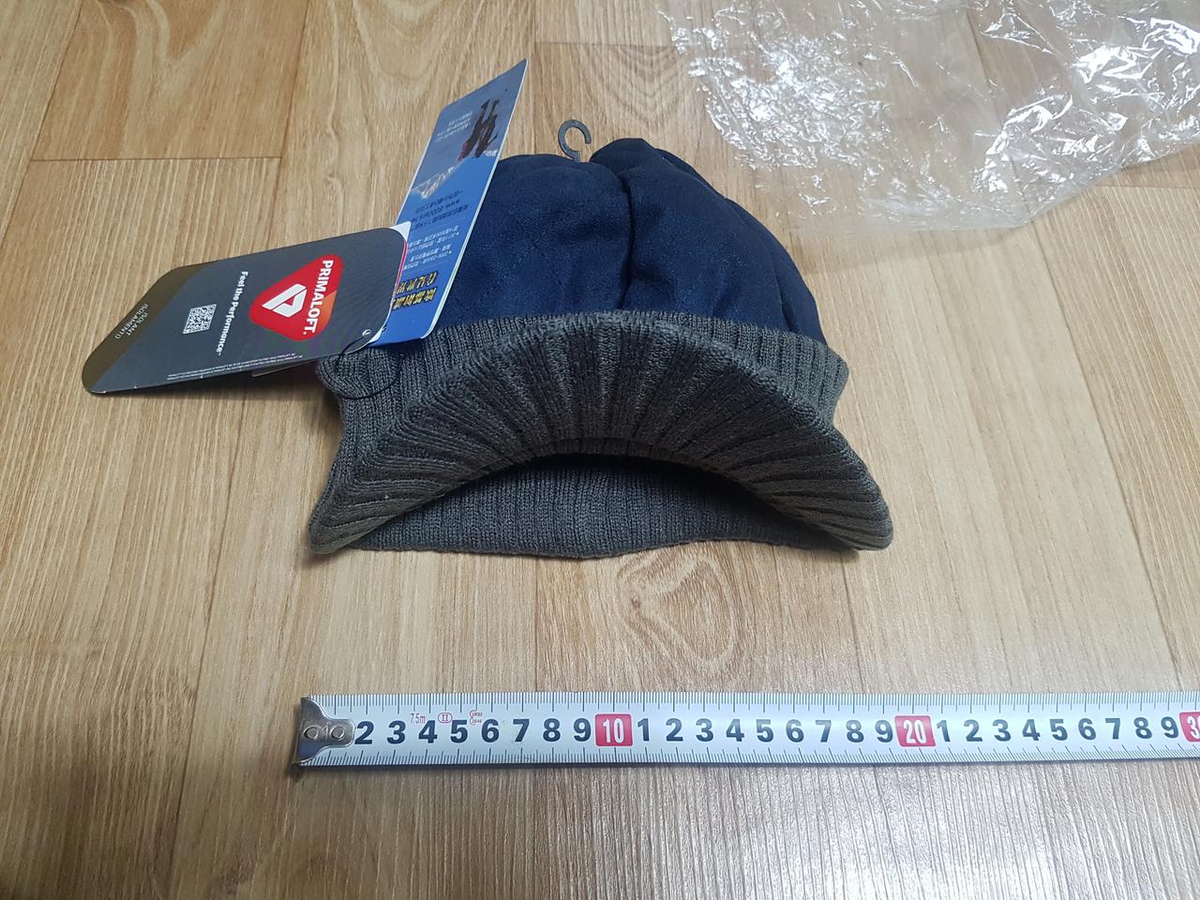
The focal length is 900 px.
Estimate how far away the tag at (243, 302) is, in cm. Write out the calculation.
Edges: (94, 349), (394, 289)
Actual size ≈ 11.2 cm
Apparent size = √((394 - 94)² + (349 - 289)²) = 306 px
Depth = focal length × actual size / apparent size = 900 × 11.2 / 306 = 32.9 cm
